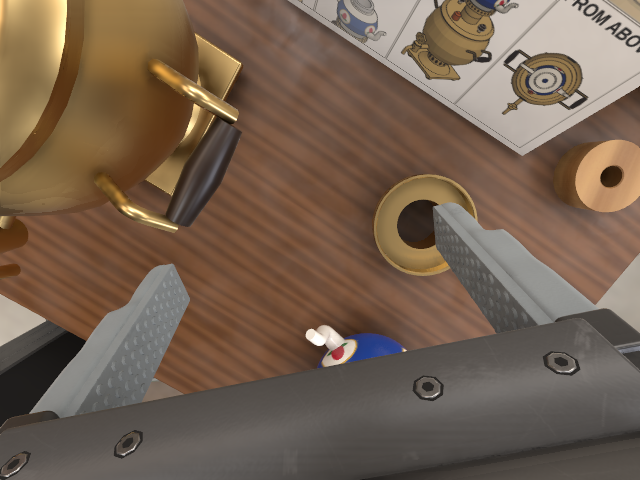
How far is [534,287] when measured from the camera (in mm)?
88

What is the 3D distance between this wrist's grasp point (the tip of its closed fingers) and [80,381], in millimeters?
87

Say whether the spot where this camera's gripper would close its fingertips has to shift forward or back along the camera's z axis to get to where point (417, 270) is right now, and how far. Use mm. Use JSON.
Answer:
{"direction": "forward", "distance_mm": 202}

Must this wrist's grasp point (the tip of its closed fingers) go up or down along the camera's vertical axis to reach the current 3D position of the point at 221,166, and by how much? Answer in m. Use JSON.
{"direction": "up", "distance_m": 0.043}

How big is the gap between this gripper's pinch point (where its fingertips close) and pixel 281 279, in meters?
0.254

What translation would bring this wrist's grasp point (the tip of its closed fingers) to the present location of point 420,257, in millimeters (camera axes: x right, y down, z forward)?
(107, 11, 204)

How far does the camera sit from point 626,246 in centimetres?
38.4

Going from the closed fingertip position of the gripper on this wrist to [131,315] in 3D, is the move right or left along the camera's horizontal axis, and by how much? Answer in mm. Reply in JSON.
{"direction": "left", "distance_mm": 58}

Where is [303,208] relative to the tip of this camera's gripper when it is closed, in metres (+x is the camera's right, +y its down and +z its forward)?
(-0.012, -0.041, 0.231)

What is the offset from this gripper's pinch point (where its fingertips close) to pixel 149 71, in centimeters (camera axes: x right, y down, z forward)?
(-7.7, -8.9, 2.1)

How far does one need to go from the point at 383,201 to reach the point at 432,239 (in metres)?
0.077

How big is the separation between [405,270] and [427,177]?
91mm

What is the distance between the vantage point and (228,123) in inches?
6.86

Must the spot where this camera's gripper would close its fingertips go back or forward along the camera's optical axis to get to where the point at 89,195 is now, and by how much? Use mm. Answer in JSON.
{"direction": "forward", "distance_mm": 50}

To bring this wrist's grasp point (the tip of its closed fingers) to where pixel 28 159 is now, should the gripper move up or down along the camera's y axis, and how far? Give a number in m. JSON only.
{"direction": "up", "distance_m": 0.041}

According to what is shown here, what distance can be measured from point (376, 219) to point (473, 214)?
3.60 inches

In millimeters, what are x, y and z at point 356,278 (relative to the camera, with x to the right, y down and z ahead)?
(41, 43, 399)

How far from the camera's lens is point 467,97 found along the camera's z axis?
1.098ft

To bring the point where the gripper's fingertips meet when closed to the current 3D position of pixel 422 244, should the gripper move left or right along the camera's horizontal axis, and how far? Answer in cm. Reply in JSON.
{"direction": "right", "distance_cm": 11.4}

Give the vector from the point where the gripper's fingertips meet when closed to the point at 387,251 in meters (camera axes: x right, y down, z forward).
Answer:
(0.074, 0.005, 0.203)
